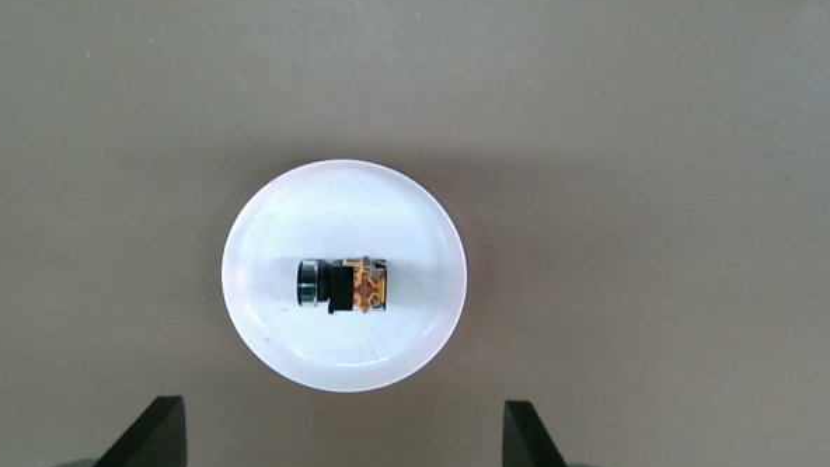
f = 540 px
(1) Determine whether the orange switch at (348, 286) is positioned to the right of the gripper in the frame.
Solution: no
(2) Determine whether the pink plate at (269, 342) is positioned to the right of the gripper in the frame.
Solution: no
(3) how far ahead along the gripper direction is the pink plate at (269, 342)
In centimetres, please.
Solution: 26 centimetres more.
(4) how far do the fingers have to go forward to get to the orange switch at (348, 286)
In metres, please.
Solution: About 0.23 metres.
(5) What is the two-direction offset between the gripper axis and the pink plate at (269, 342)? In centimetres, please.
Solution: You'd move 8 centimetres left and 7 centimetres down.
